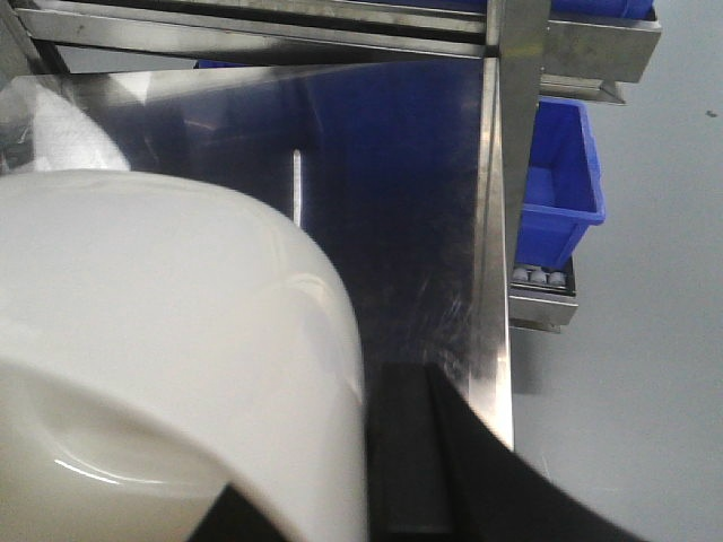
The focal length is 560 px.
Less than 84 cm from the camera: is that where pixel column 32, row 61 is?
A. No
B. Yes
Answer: B
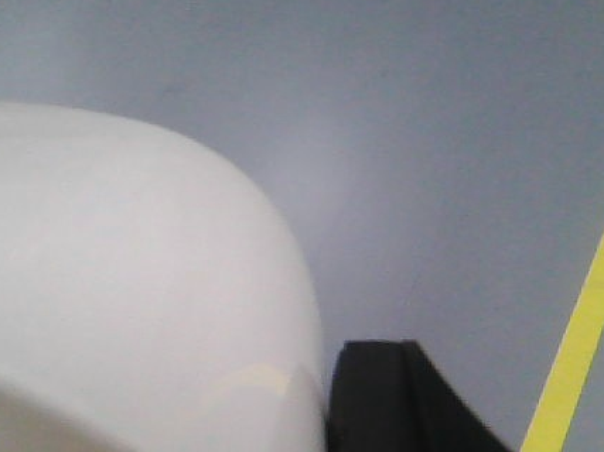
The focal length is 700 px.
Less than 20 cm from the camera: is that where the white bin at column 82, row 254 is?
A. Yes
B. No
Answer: A
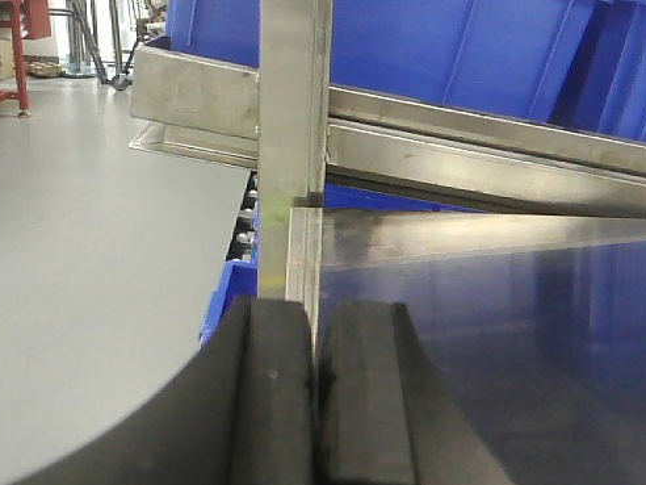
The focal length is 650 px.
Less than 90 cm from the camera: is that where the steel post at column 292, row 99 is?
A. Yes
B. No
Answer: A
